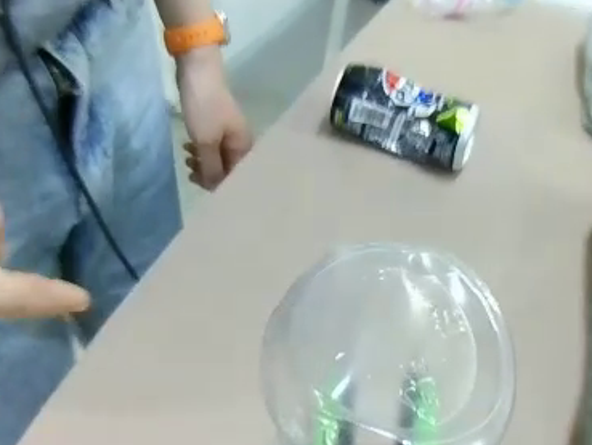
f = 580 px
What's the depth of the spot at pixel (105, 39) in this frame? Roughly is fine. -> 15 inches
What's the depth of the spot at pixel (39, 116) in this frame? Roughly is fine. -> 14 inches
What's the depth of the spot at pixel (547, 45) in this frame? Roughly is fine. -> 26 inches
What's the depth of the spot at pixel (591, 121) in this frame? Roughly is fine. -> 20 inches
